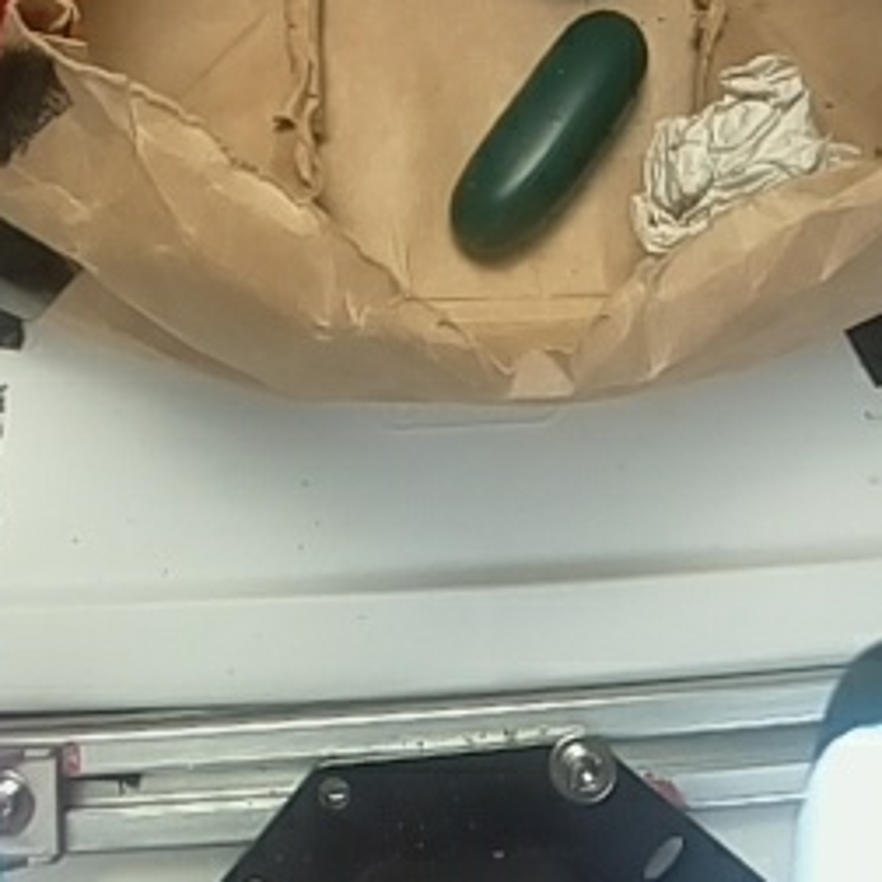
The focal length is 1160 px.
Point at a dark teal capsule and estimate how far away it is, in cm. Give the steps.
Location: (547, 131)
Endpoints: (468, 253), (633, 22)
Size in pixels = sqrt((633 - 468)**2 + (253 - 22)**2) = 284 px
True size ~ 7.3 cm
Distance = focal length * true size / size in pixels = 1160 * 7.3 / 284 = 29.8 cm
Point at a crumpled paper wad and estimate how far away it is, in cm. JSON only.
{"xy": [729, 148], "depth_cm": 26.4}
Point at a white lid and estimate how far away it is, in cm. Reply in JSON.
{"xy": [442, 502], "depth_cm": 30.0}
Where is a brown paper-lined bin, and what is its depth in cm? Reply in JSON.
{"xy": [201, 292], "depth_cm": 18.5}
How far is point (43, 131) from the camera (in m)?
0.18
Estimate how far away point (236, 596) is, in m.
0.30
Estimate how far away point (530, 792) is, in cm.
27.6
